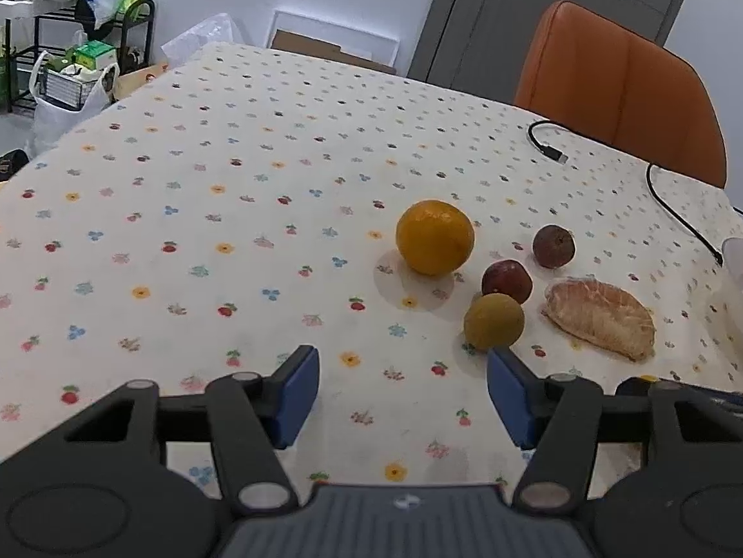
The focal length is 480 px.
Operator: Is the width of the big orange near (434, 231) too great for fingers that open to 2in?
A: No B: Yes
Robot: A: No
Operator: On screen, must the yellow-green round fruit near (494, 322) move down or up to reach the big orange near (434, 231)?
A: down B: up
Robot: B: up
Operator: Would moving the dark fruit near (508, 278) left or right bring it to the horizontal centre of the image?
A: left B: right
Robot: A: left
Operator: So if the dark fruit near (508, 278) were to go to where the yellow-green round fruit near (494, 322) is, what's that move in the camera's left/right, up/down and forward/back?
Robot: left: 0.5in; down: 0.7in; back: 1.1in
